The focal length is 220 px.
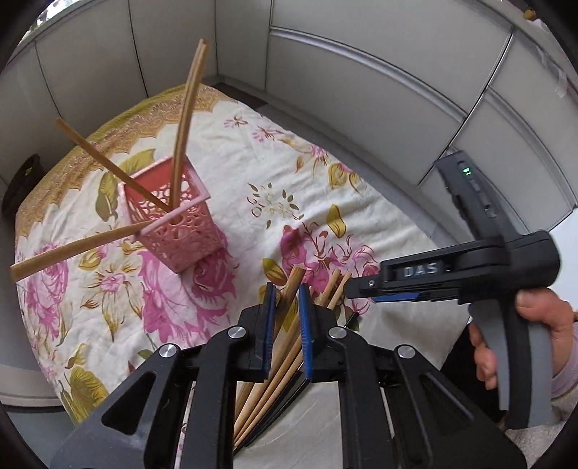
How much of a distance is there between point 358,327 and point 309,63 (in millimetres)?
794

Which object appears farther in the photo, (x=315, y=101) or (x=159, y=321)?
(x=315, y=101)

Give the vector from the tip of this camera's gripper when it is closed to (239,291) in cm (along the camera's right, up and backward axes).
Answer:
(-5.5, -2.7, -10.7)

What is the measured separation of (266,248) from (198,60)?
0.716ft

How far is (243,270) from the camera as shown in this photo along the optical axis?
0.250 m

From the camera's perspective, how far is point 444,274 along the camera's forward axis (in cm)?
10.3

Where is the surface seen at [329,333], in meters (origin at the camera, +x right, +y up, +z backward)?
(0.015, -0.036, -0.076)

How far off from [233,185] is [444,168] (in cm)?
26.2

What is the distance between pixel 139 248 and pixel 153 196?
0.332 feet

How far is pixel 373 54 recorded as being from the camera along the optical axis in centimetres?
43.9

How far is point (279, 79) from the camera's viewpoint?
0.741 metres

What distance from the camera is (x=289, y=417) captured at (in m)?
0.176

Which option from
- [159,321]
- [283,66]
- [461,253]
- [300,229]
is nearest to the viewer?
[461,253]

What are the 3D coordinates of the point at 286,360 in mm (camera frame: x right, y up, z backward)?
(-3, -129, -204)

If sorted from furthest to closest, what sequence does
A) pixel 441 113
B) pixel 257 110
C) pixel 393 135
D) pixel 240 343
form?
1. pixel 257 110
2. pixel 393 135
3. pixel 441 113
4. pixel 240 343

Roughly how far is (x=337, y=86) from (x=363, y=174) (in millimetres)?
338

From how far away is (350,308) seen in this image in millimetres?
239

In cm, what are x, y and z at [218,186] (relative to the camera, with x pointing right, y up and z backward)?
(-10.1, 7.1, -30.2)

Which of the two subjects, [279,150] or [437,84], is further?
[437,84]

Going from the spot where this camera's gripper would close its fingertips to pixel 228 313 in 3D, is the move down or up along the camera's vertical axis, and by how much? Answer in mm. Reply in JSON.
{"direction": "down", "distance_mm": 49}

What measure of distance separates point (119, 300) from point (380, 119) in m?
0.771

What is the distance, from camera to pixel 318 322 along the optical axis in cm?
8.7

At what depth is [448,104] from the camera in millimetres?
394

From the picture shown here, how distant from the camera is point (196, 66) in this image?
0.142 meters

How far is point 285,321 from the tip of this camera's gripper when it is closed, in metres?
0.112

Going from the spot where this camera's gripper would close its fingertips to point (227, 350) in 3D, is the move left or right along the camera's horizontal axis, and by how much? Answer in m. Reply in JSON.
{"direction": "left", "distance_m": 0.020}

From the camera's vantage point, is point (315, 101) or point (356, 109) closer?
point (356, 109)
